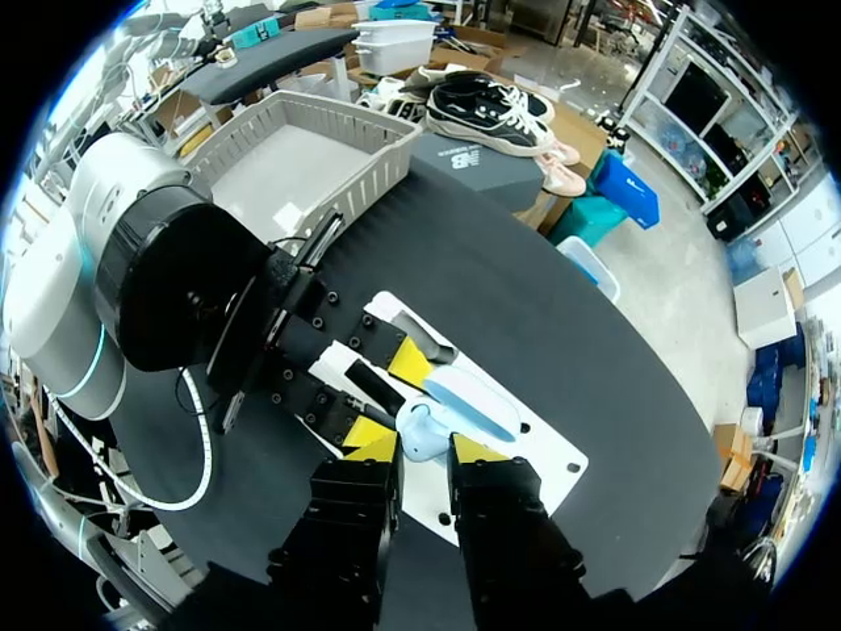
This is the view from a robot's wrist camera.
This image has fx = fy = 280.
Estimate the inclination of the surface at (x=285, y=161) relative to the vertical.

90°

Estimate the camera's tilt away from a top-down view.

18°

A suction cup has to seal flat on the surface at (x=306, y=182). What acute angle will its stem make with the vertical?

0°

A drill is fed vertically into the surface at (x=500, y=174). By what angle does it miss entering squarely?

7°

